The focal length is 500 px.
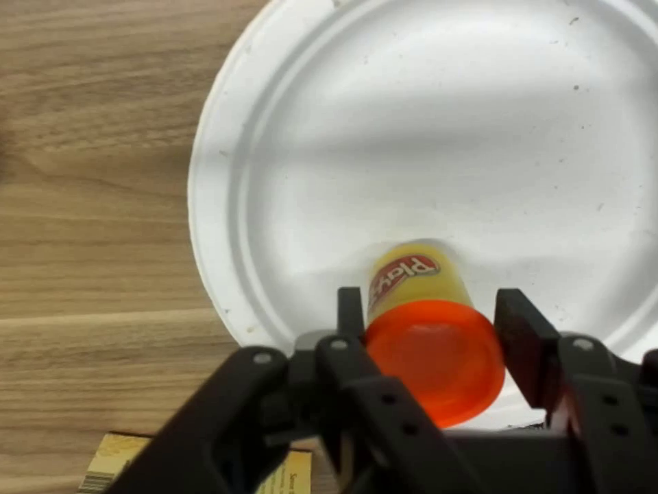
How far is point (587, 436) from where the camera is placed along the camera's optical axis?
0.085m

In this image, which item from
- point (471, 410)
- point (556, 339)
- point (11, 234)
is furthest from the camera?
point (11, 234)

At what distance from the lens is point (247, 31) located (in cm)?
16.4

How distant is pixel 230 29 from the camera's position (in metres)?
0.181

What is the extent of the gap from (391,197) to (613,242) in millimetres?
97

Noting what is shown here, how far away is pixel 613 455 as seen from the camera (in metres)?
0.079

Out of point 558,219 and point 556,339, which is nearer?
point 556,339

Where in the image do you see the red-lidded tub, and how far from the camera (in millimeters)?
(430, 335), 157 millimeters

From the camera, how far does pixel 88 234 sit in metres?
0.218

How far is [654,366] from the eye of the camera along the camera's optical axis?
0.114 meters

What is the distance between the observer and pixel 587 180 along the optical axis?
202mm

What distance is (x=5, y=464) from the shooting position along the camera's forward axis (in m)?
0.282

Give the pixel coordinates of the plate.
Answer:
(480,165)

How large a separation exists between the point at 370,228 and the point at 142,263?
101 mm

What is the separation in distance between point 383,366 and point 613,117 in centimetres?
12.9

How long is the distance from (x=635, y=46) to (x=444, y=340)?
0.120 meters

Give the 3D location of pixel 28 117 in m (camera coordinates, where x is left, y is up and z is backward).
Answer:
(0.115, 0.050, -0.196)

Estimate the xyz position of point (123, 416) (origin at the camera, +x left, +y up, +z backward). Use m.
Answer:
(0.108, -0.089, -0.265)

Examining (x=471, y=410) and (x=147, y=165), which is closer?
(x=471, y=410)
